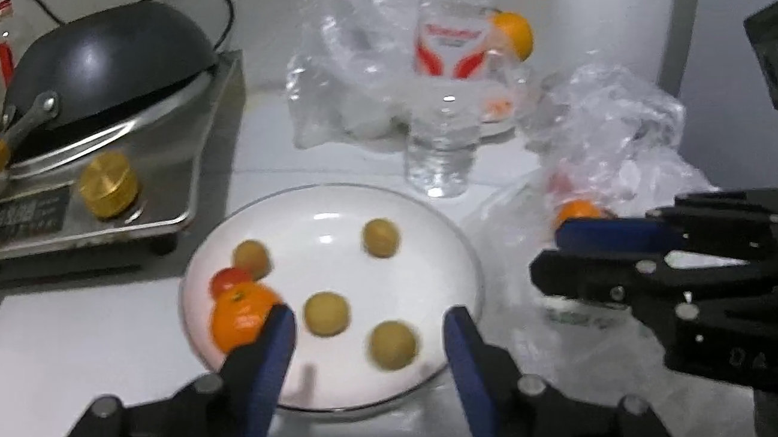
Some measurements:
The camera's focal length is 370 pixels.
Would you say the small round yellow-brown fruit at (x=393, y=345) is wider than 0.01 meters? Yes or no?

Yes

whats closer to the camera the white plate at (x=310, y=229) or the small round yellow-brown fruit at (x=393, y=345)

small round yellow-brown fruit

